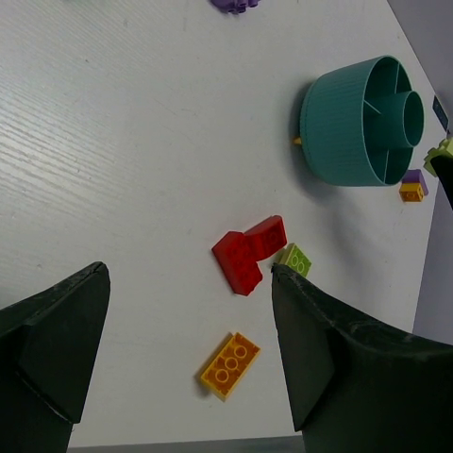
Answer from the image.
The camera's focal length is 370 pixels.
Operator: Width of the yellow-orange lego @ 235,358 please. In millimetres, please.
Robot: 33 mm
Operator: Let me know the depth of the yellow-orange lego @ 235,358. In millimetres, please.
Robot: 391 mm
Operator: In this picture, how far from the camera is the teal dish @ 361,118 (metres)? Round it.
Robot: 0.38 m
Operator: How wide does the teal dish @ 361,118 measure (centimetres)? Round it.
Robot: 15 cm
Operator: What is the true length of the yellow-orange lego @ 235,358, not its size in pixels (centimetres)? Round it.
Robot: 7 cm
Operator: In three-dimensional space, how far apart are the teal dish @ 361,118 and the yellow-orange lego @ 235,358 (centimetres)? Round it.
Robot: 28 cm
